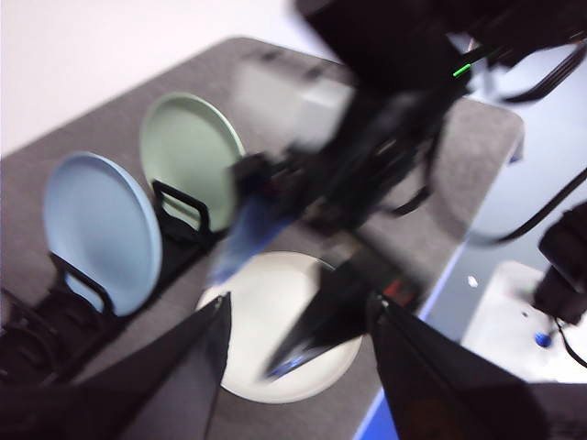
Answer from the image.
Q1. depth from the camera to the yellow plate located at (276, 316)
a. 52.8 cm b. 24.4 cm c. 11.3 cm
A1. a. 52.8 cm

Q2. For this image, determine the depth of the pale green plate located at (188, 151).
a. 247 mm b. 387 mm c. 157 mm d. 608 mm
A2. d. 608 mm

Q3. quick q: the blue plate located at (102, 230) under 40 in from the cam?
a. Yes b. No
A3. a. Yes

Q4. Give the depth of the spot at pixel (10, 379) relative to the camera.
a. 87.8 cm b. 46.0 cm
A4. b. 46.0 cm

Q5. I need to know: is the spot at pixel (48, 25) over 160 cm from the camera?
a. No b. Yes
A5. a. No

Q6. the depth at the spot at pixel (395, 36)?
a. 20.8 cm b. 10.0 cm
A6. a. 20.8 cm

